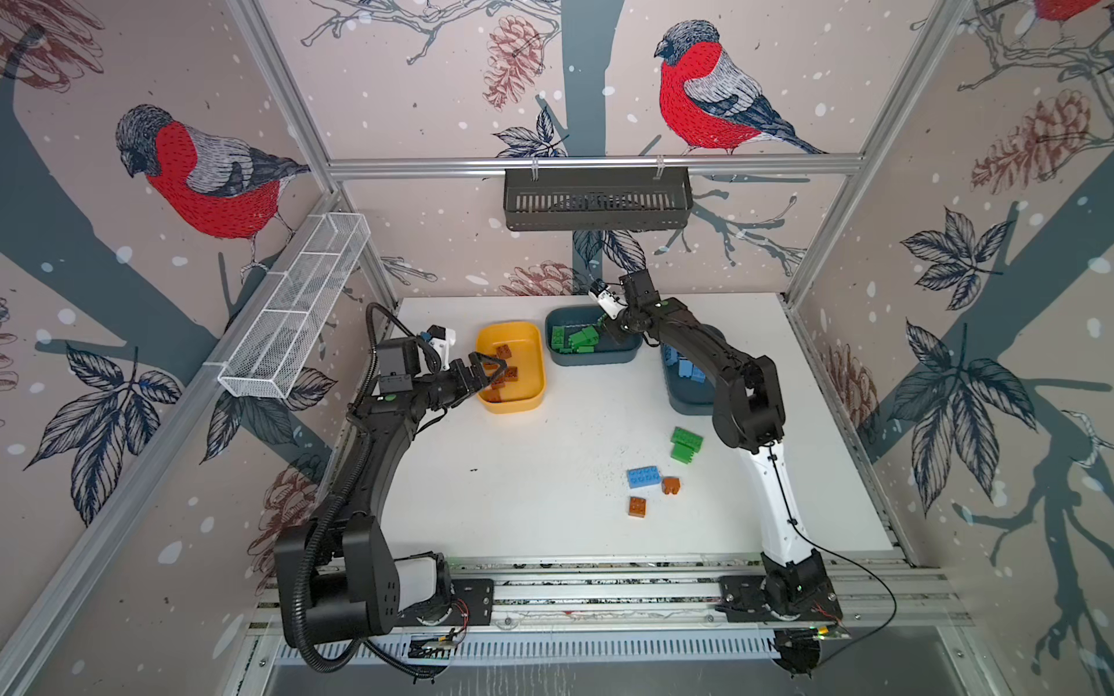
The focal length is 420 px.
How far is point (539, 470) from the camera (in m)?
0.915
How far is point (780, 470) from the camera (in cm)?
64.9
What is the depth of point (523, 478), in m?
0.909
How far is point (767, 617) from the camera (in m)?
0.725
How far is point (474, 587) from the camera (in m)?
0.761
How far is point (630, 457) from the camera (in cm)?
93.1
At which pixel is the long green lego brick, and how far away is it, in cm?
(558, 332), 114.4 cm
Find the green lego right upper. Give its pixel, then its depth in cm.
(686, 438), 94.2 cm
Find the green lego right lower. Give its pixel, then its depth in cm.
(681, 453), 92.6 cm
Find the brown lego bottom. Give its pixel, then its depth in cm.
(637, 506), 84.0 cm
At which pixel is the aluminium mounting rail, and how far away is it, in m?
(596, 596), 0.763 m
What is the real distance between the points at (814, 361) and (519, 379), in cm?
81.1
